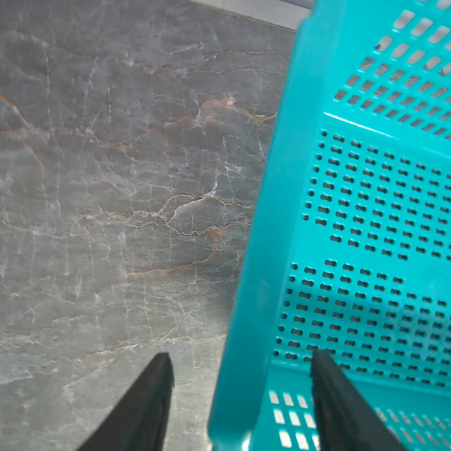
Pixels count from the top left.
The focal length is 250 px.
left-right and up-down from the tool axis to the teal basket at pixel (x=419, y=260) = Right 0.152 m, down 0.030 m
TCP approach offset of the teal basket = 0.109 m
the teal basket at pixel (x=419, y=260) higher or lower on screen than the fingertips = Higher
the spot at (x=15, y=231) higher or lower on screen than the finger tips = Higher
